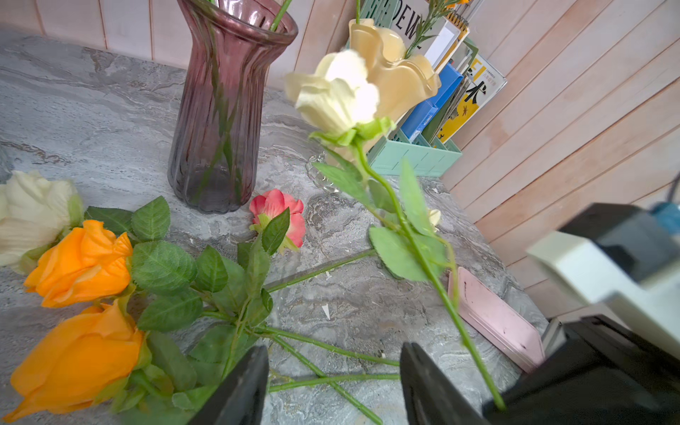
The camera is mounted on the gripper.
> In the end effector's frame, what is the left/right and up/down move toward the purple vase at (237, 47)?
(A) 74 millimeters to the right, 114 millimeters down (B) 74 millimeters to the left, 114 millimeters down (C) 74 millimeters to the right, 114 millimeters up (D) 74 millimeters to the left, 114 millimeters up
D
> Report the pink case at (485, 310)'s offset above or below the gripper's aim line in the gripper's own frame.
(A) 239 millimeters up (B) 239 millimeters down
B
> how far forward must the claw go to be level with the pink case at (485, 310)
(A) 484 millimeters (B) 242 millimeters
B
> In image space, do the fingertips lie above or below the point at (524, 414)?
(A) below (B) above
B
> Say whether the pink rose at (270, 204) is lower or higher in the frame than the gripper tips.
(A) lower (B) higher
B
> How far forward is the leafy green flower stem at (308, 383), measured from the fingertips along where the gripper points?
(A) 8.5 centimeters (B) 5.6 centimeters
A
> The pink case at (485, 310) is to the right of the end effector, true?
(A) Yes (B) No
A
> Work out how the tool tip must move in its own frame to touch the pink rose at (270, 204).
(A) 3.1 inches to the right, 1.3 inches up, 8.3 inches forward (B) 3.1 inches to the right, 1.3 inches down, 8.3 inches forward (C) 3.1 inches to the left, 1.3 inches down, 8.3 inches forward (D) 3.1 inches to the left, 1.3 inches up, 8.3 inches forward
C
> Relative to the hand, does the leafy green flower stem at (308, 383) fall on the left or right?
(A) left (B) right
A
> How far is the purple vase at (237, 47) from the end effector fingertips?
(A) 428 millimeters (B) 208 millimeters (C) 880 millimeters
B
